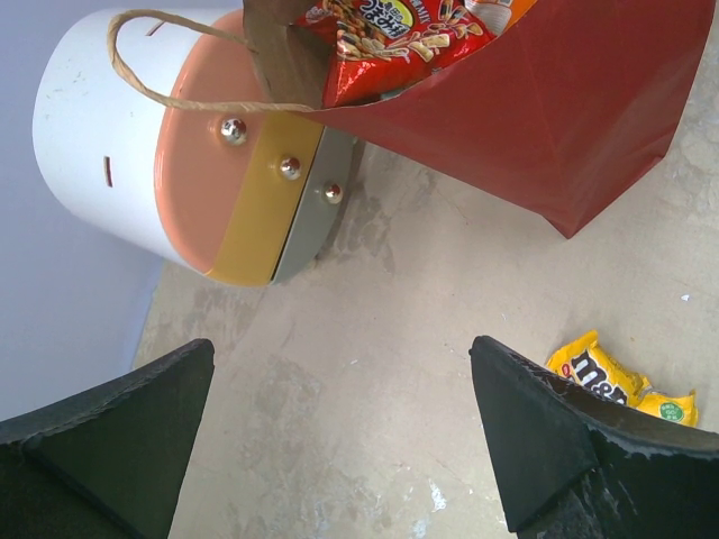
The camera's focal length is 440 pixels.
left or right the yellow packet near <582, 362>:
Right.
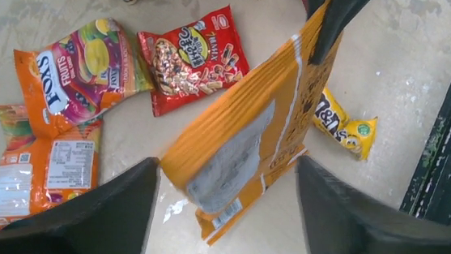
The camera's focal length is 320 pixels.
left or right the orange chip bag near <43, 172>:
Left.
